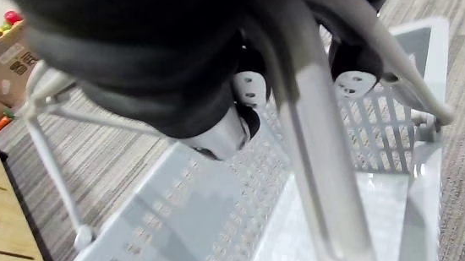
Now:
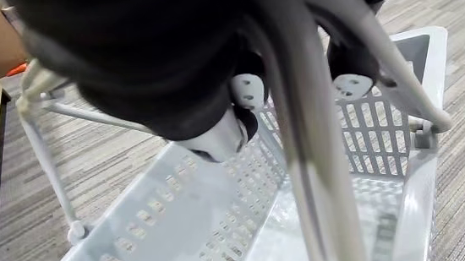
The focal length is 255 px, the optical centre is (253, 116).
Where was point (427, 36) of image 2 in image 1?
moved
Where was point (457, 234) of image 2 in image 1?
out of view
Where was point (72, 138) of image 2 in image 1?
[86, 166]
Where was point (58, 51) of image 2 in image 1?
on the gripper
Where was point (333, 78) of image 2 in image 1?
on the gripper
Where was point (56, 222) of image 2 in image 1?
hidden
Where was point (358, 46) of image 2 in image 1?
on the gripper
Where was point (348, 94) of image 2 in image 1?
on the gripper
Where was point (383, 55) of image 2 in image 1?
on the gripper
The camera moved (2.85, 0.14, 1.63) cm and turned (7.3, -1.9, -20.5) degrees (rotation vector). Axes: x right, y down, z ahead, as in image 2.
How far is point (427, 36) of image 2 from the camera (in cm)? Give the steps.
Match in image 1: it moved, so can't triangulate
Depth ≈ 23.6 cm
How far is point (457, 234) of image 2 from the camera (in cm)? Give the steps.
Match in image 1: out of view, so can't triangulate
Depth ≈ 45.5 cm
